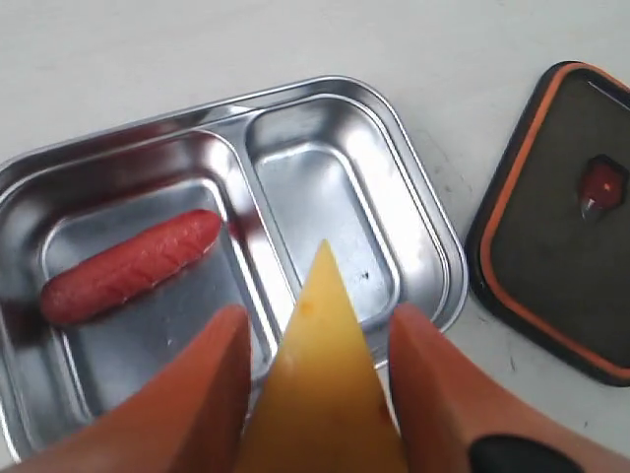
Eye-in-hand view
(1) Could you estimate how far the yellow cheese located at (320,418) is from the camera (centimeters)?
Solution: Around 9.5 centimeters.
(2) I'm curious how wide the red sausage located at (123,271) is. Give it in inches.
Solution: Probably around 1.1 inches.
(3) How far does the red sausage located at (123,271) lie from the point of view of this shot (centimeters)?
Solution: Roughly 24.9 centimeters from the viewpoint.
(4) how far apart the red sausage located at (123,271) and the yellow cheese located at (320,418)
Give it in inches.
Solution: About 7.2 inches apart.
